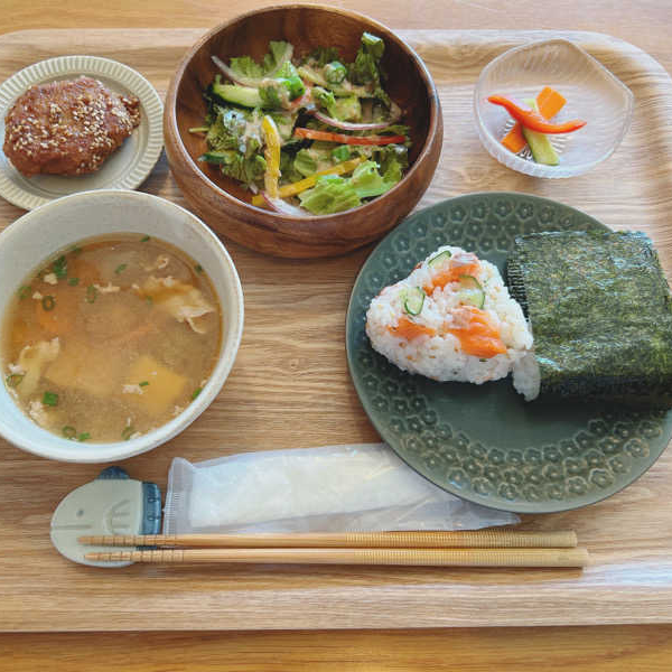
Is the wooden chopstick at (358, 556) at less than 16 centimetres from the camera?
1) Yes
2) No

2

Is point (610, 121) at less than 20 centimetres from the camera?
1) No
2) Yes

1

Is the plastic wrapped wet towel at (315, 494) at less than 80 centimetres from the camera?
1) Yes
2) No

1

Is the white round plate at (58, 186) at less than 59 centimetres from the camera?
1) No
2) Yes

2

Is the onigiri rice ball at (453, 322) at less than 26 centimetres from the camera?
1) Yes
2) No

2

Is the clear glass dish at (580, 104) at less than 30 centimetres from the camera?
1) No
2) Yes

1

